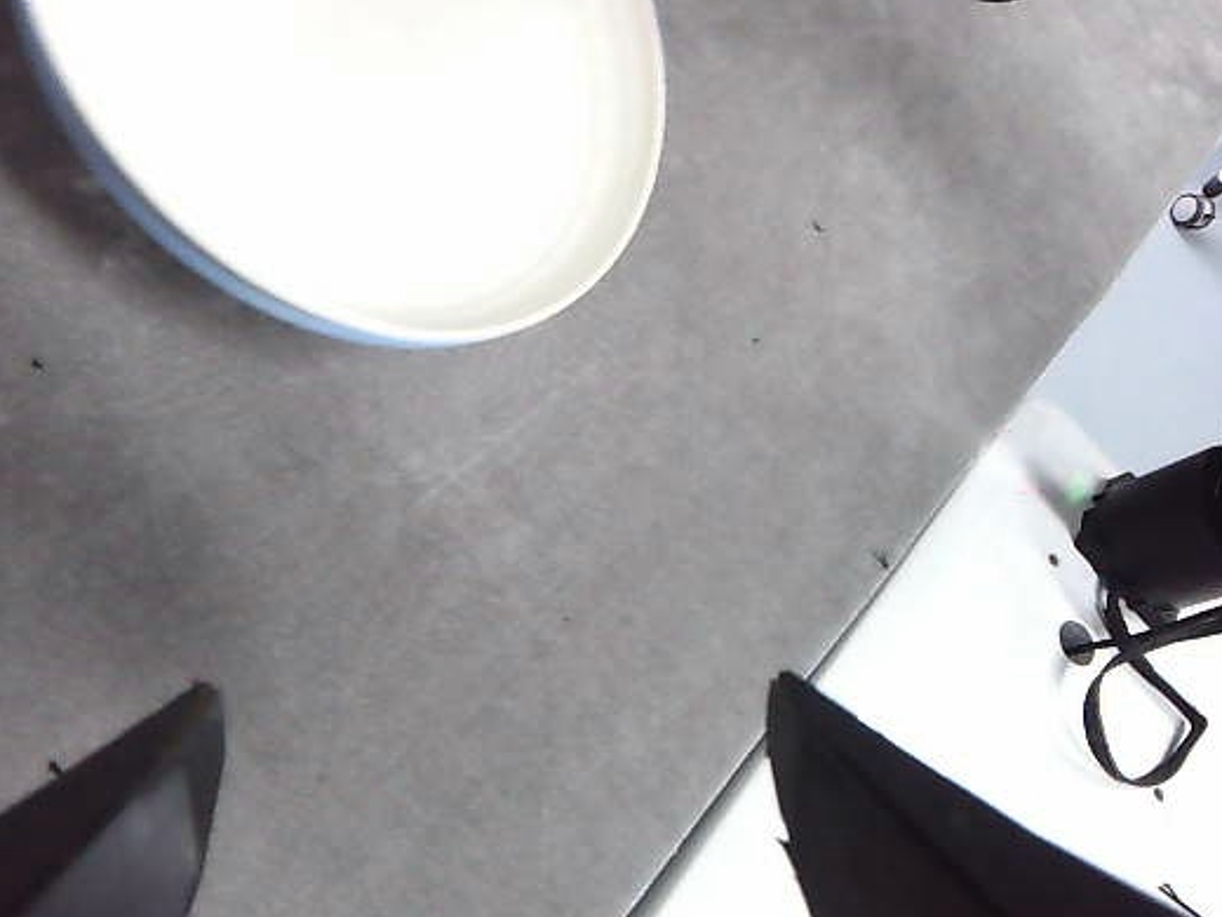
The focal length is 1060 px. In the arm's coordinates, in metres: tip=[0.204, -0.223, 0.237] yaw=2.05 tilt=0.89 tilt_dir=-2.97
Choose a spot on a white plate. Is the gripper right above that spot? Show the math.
White plate: pixel (374, 104)
Spot straight below the gripper: (235, 886)
Error right in the image ≈ 0.010 m
Error up in the image ≈ 0.236 m
Image right, in the arm's axes = (cos(yaw), sin(yaw)) = (cos(2.05), sin(2.05)) = (-0.461, 0.887)
Image up, in the arm's axes = (-sin(yaw), cos(yaw)) = (-0.887, -0.461)
Move = error right × image right + error up × image up = 0.010 × (-0.461, 0.887) + 0.236 × (-0.887, -0.461) = (-0.214, -0.100) m
Target = tip + move = (0.204, -0.223) + (-0.214, -0.100) = (-0.010, -0.323) m
Distance to move = √((-0.214)² + (-0.100)²) = 0.236 m
Lined up (within 0.02 m)? 0.236 ≥ 0.02, so no
